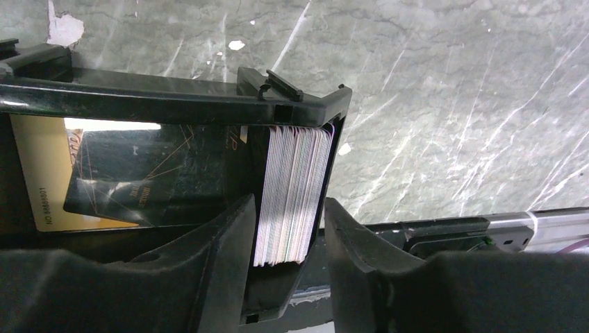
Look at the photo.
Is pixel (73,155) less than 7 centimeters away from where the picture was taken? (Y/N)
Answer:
N
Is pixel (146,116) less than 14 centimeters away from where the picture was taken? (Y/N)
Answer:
Y
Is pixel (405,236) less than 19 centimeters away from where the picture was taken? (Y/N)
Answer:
N
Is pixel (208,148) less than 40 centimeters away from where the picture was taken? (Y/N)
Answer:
Y
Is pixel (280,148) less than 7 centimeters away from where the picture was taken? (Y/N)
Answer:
N
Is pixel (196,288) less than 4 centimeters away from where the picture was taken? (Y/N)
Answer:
N
